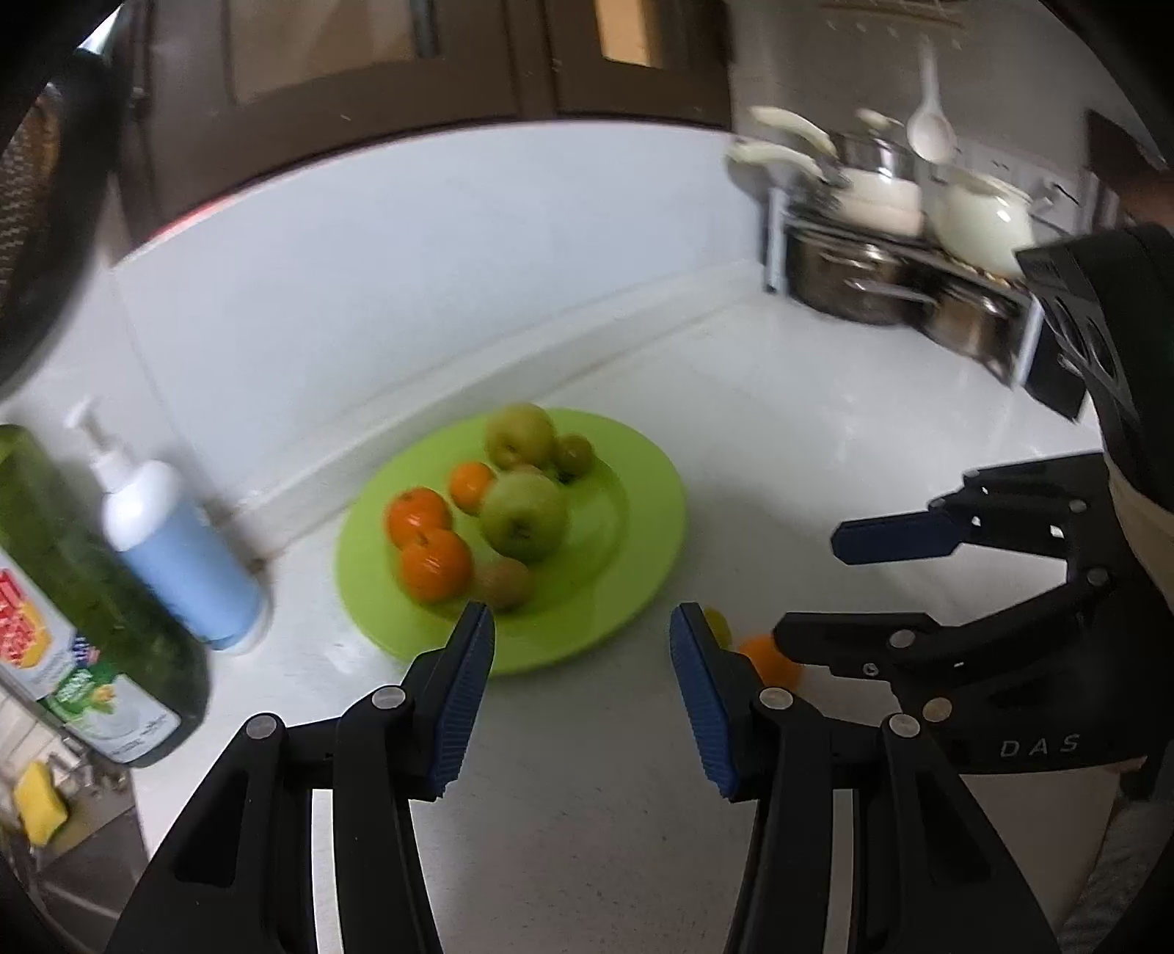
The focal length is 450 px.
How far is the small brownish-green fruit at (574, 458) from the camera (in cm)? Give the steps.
True size ≈ 2.9 cm
Endpoints: (567, 435), (580, 476)
Size in the image = sqrt((580 - 567)^2 + (476 - 435)^2) = 43 px
Distance from the camera = focal length * true size / size in the image = 450 * 2.9 / 43 = 30.3 cm
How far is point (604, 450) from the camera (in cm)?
31.3
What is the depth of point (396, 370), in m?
0.319
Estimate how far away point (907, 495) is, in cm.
26.7
